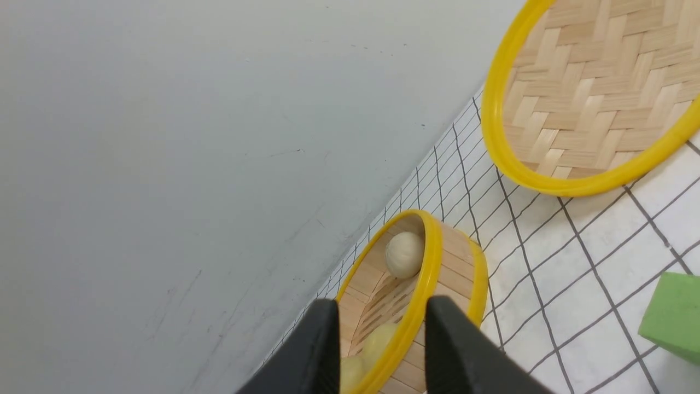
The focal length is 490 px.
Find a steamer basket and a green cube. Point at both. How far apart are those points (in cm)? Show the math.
Steamer basket: at (380, 299), depth ≈ 60.3 cm
Green cube: at (669, 327), depth ≈ 23.0 cm
Difference across the image ≈ 13.1 cm
Depth difference = 60.3 - 23.0 = 37.3 cm
Straight-line distance = sqrt(difference across the image^2 + depth difference^2) = sqrt(13.1^2 + 37.3^2) = 39.5 cm
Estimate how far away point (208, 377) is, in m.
1.182
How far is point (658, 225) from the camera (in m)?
0.314
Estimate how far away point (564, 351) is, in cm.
33.0
